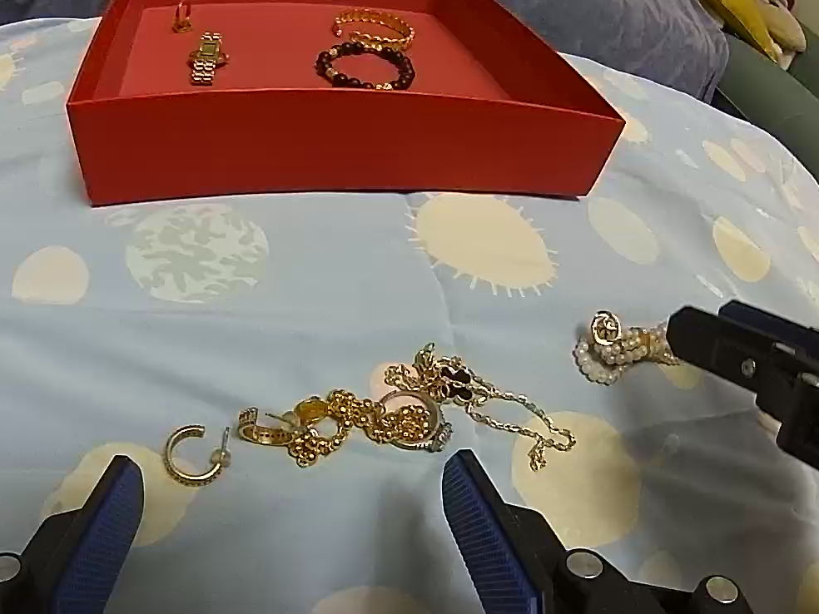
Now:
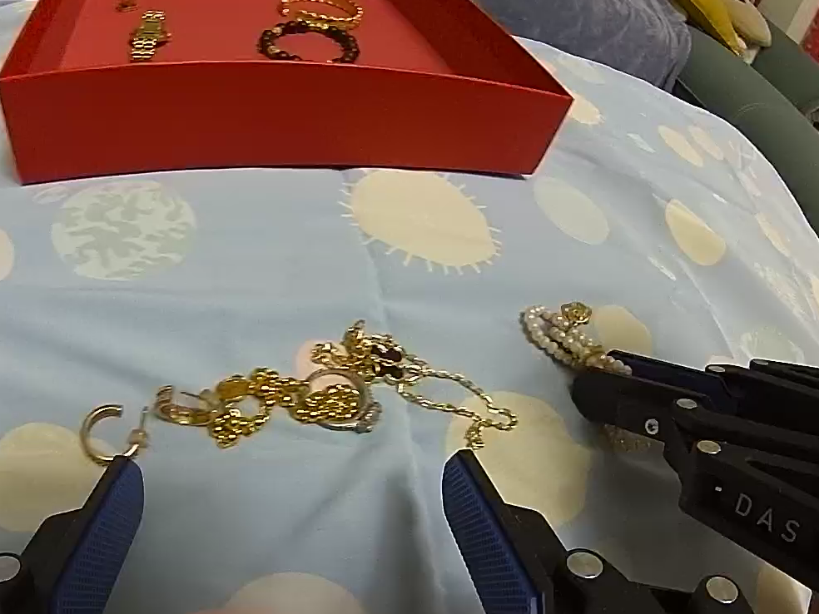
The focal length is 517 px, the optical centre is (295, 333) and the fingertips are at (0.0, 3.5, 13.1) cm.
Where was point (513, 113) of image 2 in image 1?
[567, 136]
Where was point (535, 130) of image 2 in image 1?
[589, 152]
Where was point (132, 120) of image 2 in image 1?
[203, 146]
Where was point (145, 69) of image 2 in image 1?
[211, 95]
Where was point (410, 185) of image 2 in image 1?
[472, 209]
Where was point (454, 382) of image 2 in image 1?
[518, 403]
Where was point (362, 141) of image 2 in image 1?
[422, 165]
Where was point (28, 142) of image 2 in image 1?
[97, 165]
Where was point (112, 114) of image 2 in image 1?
[184, 140]
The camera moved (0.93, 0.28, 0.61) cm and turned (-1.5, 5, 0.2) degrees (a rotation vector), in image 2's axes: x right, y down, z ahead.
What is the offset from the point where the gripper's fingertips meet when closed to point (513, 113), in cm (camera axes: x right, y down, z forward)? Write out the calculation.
Same point in image 1: (567, 136)
Lens distortion: too large to triangulate
Depth ≈ 19.6 cm
Right of the camera ≈ 9.5 cm
Down from the camera ≈ -9.6 cm
Offset = (right, down, depth) - fingertips = (9.5, -9.6, 19.6) - (0.0, 3.5, 13.1) = (9.5, -13.1, 6.5) cm
Would closing now pinch that exact spot? no
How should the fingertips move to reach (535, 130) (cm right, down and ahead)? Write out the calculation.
Same point in image 1: (589, 152)
Lens distortion: too large to triangulate
Depth ≈ 20.5 cm
Right of the camera ≈ 11.0 cm
Down from the camera ≈ -9.3 cm
Offset = (right, down, depth) - fingertips = (11.0, -9.3, 20.5) - (0.0, 3.5, 13.1) = (11.0, -12.8, 7.4) cm
Would closing now pinch that exact spot? no
